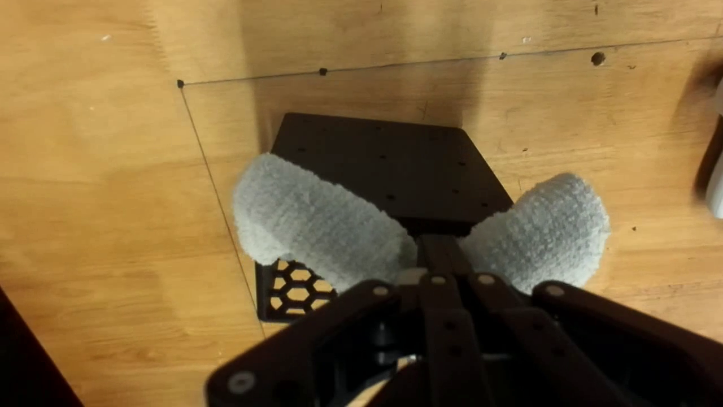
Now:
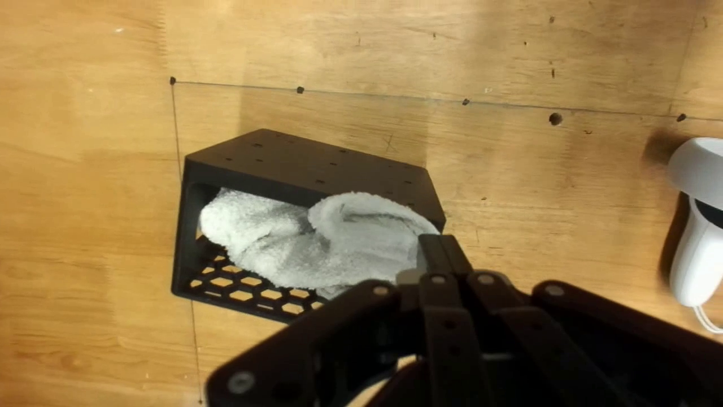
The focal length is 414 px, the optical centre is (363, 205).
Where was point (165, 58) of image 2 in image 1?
[165, 60]
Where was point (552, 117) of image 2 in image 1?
[594, 57]
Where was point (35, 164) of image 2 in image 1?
[55, 192]
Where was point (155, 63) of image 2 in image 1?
[155, 68]
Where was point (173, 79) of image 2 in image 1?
[180, 82]
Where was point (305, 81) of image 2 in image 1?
[327, 61]
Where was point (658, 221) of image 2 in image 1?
[696, 143]
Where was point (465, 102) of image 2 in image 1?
[502, 56]
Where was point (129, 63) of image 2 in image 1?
[126, 72]
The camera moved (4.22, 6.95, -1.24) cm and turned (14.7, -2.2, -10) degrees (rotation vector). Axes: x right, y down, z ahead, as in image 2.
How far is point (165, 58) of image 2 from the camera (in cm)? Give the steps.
Same point in image 1: (165, 60)
Lens distortion: small
Corrected for the turn = (165, 60) rotated by (-14.7, 2.2, 10) degrees = (213, 145)
Parallax in y = 145 - 58 = 87 px
Pixels from centre = 145 - 205 = -60 px
Depth = (focal length * move down - pixels from centre * move ahead) / parallax = (414 * 6.95 - (-60) * (-1.24)) / 87 = (2877.3 - 74.4) / 87 = 2802.9 / 87 = 32.2 cm
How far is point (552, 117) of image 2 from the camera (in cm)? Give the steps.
Same point in image 1: (594, 57)
Lens distortion: small
Corrected for the turn = (594, 57) rotated by (-14.7, 2.2, 10) degrees = (617, 208)
Parallax in y = 208 - 117 = 91 px
Pixels from centre = 208 - 205 = 3 px
Depth = (focal length * move down - pixels from centre * move ahead) / parallax = (414 * 6.95 - 3 * (-1.24)) / 91 = (2877.3 - (-3.72)) / 91 = 2881.02 / 91 = 31.7 cm
